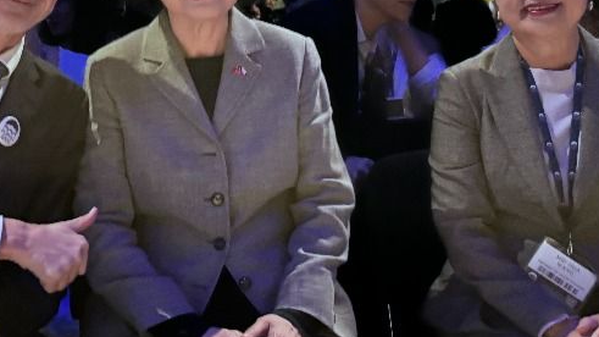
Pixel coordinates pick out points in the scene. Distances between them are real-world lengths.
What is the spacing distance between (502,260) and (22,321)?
102cm

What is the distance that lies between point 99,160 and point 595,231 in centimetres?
111

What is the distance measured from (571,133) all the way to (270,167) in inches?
26.9

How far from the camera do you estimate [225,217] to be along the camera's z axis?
6.19ft

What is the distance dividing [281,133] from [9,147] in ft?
1.86

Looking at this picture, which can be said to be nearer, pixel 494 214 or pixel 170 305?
pixel 170 305

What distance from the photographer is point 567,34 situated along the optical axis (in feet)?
6.86

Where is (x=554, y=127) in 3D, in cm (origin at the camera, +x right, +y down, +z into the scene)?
(57, -9, 208)

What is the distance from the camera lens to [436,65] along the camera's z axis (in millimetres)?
3152

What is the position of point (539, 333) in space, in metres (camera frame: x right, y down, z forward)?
(0.50, 0.35, 1.93)

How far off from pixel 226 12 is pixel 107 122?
1.19 feet

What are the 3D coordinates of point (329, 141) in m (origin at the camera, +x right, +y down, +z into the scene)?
(0.07, -0.06, 2.03)

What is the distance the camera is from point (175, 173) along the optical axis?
187 cm

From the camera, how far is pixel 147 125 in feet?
6.20

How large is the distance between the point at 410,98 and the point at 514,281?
1.16 meters

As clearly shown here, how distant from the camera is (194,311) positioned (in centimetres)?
182

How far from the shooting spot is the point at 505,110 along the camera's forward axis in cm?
205

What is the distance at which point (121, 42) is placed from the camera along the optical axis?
6.60 ft

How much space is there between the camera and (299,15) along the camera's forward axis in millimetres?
3096
